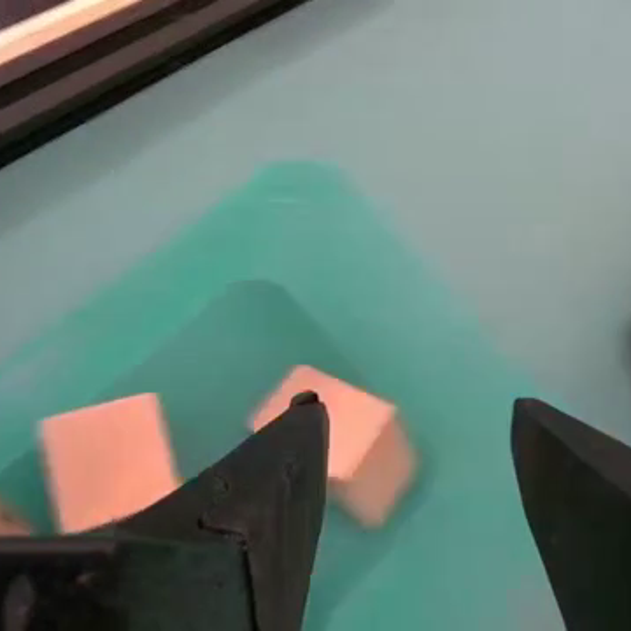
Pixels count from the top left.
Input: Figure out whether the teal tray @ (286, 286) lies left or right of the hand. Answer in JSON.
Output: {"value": "left"}
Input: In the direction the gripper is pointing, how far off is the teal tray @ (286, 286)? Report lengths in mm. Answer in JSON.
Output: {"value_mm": 107}
